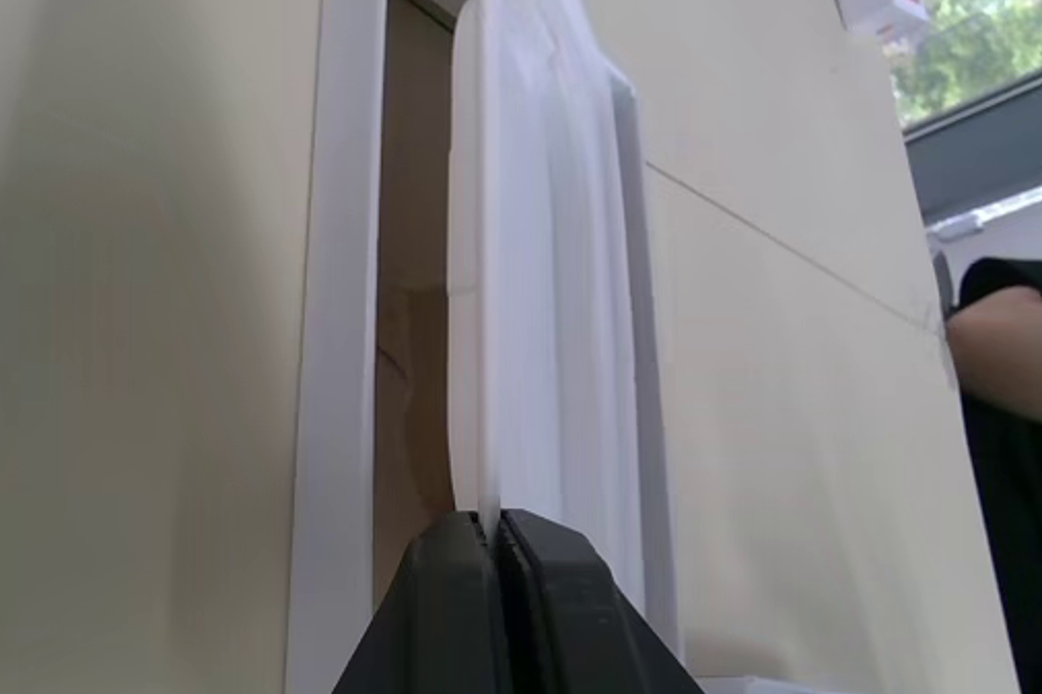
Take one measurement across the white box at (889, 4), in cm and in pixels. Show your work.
Actual size ≈ 4.4 cm
Edges: (839, 4), (923, 4)
Size in pixels = 923 − 839 = 84 px
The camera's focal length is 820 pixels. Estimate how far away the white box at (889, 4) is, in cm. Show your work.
Distance = focal length × actual size / size in pixels = 820 × 4.4 / 84 = 43.0 cm
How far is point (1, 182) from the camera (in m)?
0.111
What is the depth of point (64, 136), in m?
0.119
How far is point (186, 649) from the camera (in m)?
0.116
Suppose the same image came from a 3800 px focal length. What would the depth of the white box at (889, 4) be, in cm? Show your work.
Distance = focal length × actual size / size in pixels = 3800 × 4.4 / 84 = 199.0 cm
